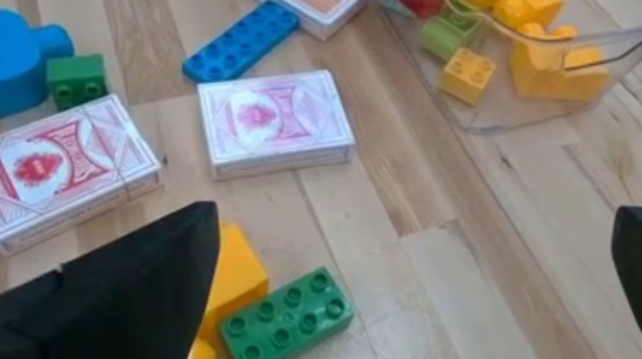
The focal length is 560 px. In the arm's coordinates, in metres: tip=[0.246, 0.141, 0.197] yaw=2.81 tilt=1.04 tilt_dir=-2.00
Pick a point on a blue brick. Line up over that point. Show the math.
Blue brick: pixel (265, 26)
Where the gripper would land: below the image
Offset right in the image ≈ -0.057 m
Offset up in the image ≈ 0.276 m
Image right, in the arm's axes = (cos(yaw), sin(yaw)) = (cos(2.81), sin(2.81)) = (-0.946, 0.326)
Image up, in the arm's axes = (-sin(yaw), cos(yaw)) = (-0.326, -0.946)
Move = offset right × image right + offset up × image up = -0.057 × (-0.946, 0.326) + 0.276 × (-0.326, -0.946) = (-0.036, -0.280) m
New position = tip + move = (0.246, 0.141) + (-0.036, -0.280) = (0.210, -0.139) m
Distance to move = √((-0.036)² + (-0.280)²) = 0.282 m
Lined up before moving (within 0.02 m)? 0.282 ≥ 0.02, so no
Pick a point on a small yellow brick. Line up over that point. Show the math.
Small yellow brick: pixel (467, 71)
Where the gripper would land: below the image
Offset right in the image ≈ 0.092 m
Offset up in the image ≈ 0.236 m
Image right, in the arm's axes = (cos(yaw), sin(yaw)) = (cos(2.81), sin(2.81)) = (-0.946, 0.326)
Image up, in the arm's axes = (-sin(yaw), cos(yaw)) = (-0.326, -0.946)
Move = offset right × image right + offset up × image up = 0.092 × (-0.946, 0.326) + 0.236 × (-0.326, -0.946) = (-0.164, -0.193) m
New position = tip + move = (0.246, 0.141) + (-0.164, -0.193) = (0.082, -0.052) m
Distance to move = √((-0.164)² + (-0.193)²) = 0.253 m
Lined up before moving (within 0.02 m)? 0.253 ≥ 0.02, so no
